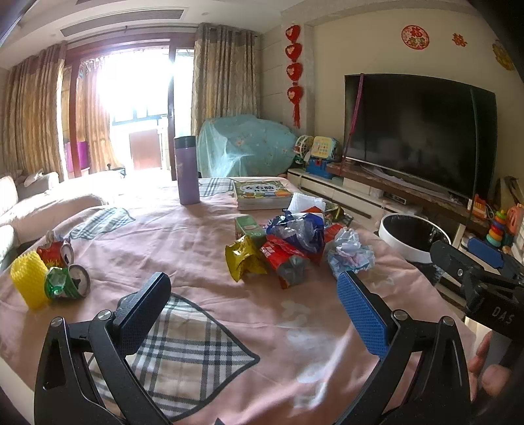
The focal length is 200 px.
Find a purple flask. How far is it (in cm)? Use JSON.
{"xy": [184, 145], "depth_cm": 50.0}
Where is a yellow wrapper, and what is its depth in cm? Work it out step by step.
Position in the image: (242, 259)
Edge pixels: (227, 264), (258, 253)
Apparent span = sqrt((258 - 227)^2 + (264 - 253)^2) = 33 px
Actual span ≈ 4.9 cm
Distance from the camera = focal length * actual span / apparent span = 200 * 4.9 / 33 = 29.7 cm
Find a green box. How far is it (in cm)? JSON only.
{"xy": [246, 225], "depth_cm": 35.6}
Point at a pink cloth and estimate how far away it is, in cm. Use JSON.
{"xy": [315, 363], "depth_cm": 15.7}
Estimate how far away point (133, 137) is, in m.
2.947
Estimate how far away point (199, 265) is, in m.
0.316
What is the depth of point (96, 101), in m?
2.261
